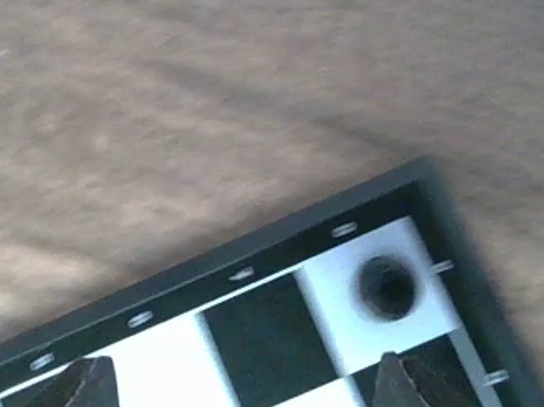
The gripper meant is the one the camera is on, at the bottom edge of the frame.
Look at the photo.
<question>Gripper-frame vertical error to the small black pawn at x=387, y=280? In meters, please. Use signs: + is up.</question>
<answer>-0.032</answer>
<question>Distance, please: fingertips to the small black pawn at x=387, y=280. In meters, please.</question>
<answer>0.091</answer>
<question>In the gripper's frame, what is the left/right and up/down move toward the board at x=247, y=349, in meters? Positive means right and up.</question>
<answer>(0.001, -0.052)</answer>
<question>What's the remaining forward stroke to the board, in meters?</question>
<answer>0.069</answer>
